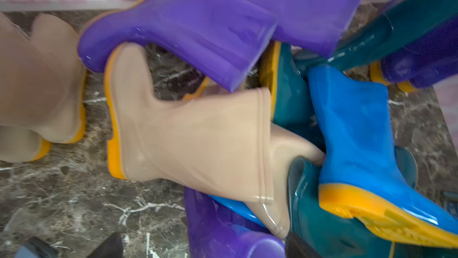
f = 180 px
<question>How far the fingers are from the beige boot located at column 187, row 140?</question>
<answer>193 mm.</answer>
